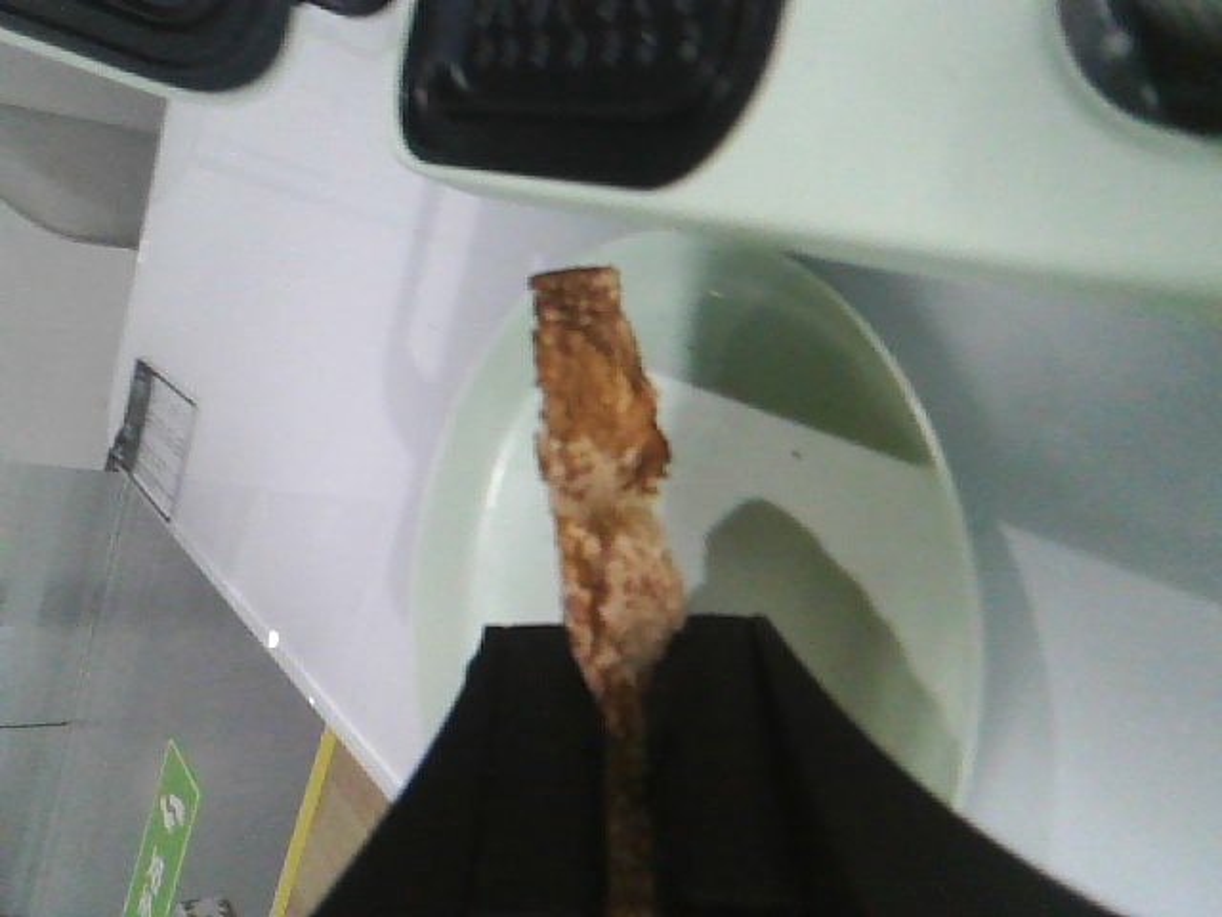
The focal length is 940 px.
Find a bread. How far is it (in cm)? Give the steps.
Position in the image: (604, 453)
Opposite edges: (563, 598), (680, 580)
Apparent size = sqrt((680 - 563)^2 + (598 - 580)^2) = 118 px
Real size: about 1.6 cm
Depth = focal length * real size / apparent size = 940 * 1.6 / 118 = 12.7 cm
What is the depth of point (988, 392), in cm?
18.9
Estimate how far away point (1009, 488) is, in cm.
18.4
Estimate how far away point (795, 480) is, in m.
0.216
